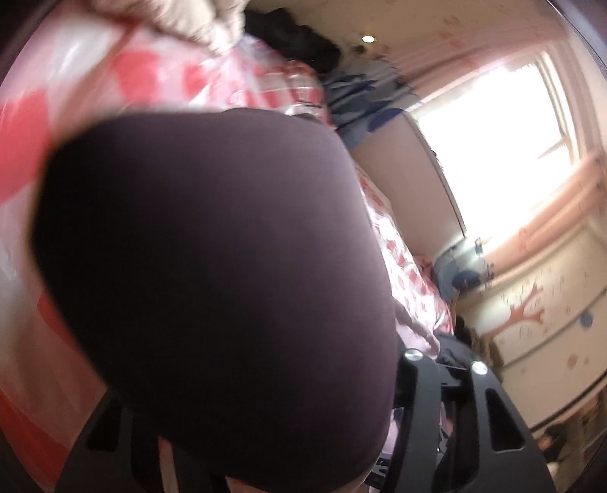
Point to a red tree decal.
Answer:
(523, 314)

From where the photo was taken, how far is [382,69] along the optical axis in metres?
0.723

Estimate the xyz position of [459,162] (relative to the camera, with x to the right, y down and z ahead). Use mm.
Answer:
(952, -564, 1115)

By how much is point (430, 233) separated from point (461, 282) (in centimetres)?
42.3

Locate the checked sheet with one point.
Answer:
(113, 76)

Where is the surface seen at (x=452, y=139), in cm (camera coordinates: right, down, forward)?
(88.5, -68.4, 105.3)

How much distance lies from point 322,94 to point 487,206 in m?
1.271

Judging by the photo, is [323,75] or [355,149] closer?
[323,75]

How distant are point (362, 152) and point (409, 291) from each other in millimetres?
688

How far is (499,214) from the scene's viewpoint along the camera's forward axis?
43.20 inches

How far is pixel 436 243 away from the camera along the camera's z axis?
1.302m

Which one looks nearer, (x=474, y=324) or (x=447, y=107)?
(x=447, y=107)

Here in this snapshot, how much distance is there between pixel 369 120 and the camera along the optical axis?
86.6cm

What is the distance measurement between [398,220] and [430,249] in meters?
0.324

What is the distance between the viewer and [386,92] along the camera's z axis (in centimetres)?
78.6

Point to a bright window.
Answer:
(504, 125)

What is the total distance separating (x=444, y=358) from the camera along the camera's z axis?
658 mm

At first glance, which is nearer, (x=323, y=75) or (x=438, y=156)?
(x=323, y=75)

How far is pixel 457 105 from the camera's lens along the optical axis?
93.2 centimetres

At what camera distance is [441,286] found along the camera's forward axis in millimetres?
1268
